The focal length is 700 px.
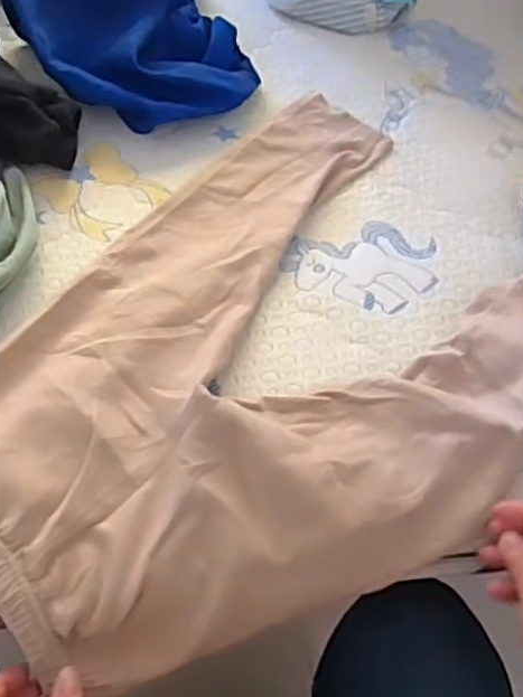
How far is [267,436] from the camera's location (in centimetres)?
48.6

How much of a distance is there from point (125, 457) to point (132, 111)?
35.1cm

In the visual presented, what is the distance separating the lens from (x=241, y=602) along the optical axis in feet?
1.549

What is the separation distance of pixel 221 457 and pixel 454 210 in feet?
1.113

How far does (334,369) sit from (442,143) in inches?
11.65

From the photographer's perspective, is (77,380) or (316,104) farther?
(316,104)

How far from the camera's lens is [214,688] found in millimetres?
1307

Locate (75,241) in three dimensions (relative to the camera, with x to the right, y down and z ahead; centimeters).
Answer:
(-16.3, -9.4, 59.8)

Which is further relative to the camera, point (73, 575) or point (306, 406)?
point (306, 406)

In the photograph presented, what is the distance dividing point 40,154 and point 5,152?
0.108 ft

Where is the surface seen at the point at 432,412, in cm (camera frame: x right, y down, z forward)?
(11.9, 4.4, 51.4)

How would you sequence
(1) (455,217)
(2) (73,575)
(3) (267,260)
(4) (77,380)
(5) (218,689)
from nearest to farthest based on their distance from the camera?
(2) (73,575) → (4) (77,380) → (3) (267,260) → (1) (455,217) → (5) (218,689)

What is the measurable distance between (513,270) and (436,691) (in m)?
0.342

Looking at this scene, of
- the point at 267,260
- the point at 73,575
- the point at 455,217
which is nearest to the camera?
the point at 73,575

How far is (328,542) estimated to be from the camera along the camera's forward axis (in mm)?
479

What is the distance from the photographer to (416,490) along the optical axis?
49.1 centimetres

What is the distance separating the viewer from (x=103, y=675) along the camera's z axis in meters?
0.464

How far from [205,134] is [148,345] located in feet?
0.843

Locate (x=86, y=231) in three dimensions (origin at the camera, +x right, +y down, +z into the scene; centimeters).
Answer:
(-15.5, -10.4, 60.4)

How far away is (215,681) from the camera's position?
1.310 meters

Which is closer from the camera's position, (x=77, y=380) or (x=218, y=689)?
(x=77, y=380)

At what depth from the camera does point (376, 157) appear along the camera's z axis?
0.690 meters

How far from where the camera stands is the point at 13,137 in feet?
2.002
